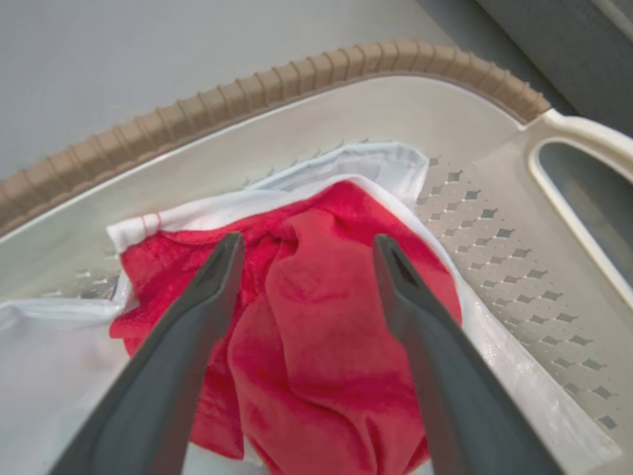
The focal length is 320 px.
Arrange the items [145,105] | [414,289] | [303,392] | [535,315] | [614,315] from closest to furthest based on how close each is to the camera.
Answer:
[414,289] → [303,392] → [614,315] → [535,315] → [145,105]

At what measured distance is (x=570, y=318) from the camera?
0.518ft

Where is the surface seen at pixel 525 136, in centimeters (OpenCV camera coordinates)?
(8.4, -4.1, 13.1)

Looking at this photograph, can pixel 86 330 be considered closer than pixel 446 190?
Yes

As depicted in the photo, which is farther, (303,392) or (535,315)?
(535,315)

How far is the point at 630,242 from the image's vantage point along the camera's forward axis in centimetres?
32.9

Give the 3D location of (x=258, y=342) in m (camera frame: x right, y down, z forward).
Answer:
(-0.021, 0.038, 0.117)

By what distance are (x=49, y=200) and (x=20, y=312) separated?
47mm

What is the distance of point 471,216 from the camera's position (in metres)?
0.172

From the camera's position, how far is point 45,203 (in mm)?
86

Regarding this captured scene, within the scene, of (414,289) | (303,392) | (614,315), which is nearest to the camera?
(414,289)

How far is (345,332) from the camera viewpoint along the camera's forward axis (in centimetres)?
10.8

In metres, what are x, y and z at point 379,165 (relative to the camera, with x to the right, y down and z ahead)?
(0.032, -0.036, 0.162)

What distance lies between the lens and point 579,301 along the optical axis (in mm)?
151

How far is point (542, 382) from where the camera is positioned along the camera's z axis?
17.7 centimetres

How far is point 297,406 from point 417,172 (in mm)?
119

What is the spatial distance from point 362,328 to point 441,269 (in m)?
0.043

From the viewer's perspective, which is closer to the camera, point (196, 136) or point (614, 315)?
point (196, 136)

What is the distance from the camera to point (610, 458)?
0.487 ft

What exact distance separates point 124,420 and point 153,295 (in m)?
0.084

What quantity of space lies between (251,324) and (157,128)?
0.073 metres

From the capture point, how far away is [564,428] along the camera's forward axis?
0.166 metres

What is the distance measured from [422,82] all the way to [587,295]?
0.390ft
